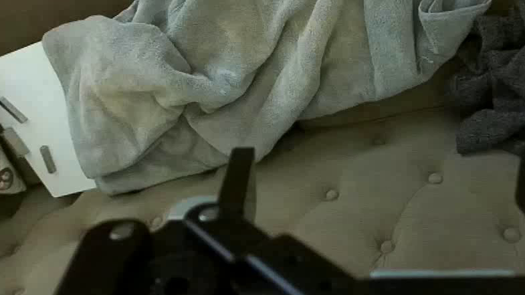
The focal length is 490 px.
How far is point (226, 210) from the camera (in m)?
0.118
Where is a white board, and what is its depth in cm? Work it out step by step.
Position in the image: (45, 108)
Opposite edges: (2, 55), (70, 194)
Size in pixels = √((70 − 2)² + (194 − 55)²) = 155 px
Real size ≈ 29.8 cm
Depth = focal length × real size ÷ size in pixels = 490 × 29.8 ÷ 155 = 94.2 cm
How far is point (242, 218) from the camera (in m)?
0.116
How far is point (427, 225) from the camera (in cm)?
65.2
